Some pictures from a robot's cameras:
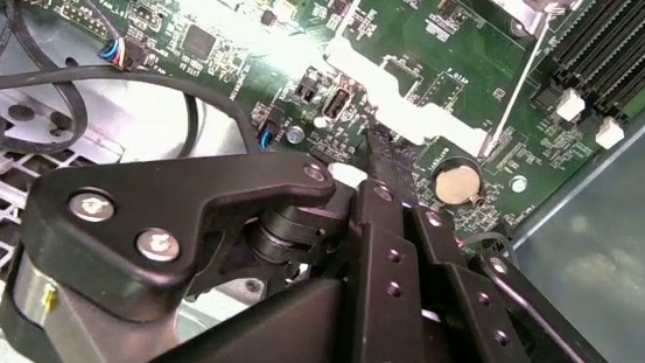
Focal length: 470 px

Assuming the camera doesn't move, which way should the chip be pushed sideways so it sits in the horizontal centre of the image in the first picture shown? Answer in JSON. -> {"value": "right"}
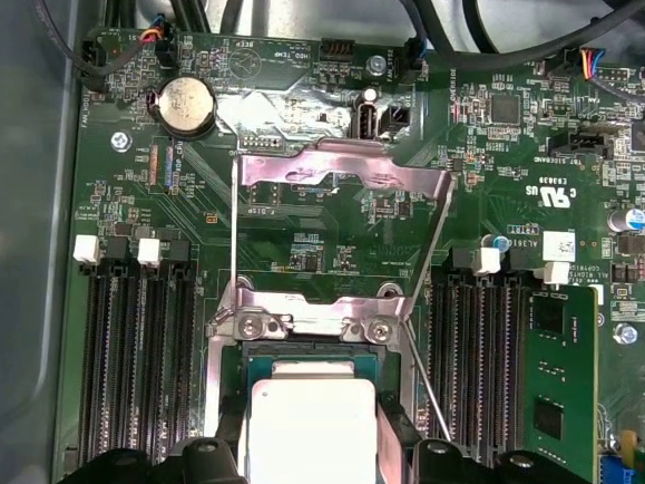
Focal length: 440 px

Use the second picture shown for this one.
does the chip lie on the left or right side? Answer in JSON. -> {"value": "right"}
